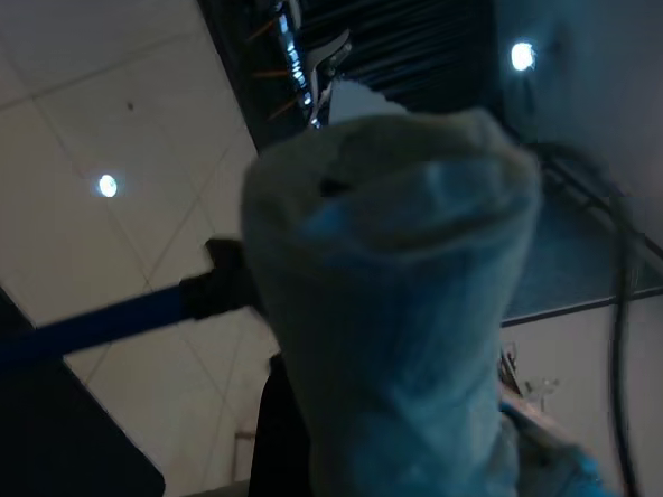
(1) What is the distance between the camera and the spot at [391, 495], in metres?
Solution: 0.071
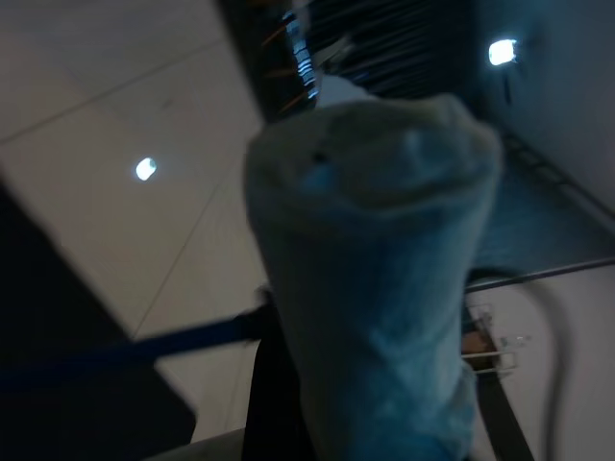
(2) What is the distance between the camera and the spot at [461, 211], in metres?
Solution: 0.066
